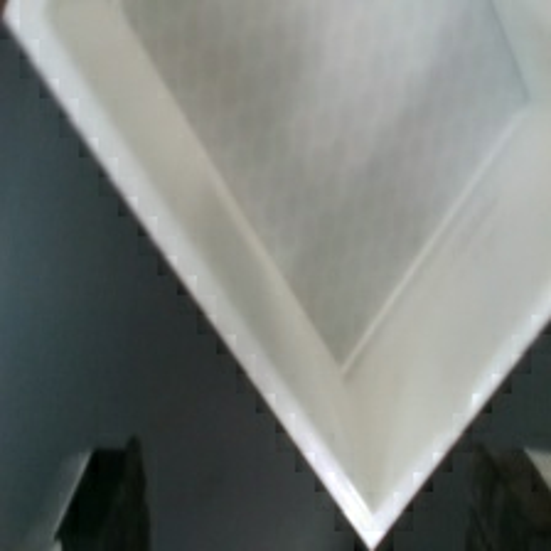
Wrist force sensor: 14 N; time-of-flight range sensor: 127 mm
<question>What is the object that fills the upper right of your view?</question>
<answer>It looks like a white, straight-sided tray or shallow bin with a textured bottom.</answer>
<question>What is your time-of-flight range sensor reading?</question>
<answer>127 mm</answer>
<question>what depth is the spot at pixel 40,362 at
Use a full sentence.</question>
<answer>From where the picture was taken, the spot at pixel 40,362 is about 13.1 cm away.</answer>
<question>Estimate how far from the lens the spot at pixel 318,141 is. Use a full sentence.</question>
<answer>The spot at pixel 318,141 is at a depth of 11.7 cm.</answer>
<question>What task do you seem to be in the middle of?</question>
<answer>I seem to be positioning my gripper over an empty container, perhaps to pick something up or put something down.</answer>
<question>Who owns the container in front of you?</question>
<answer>I can't tell who owns it from this photo.</answer>
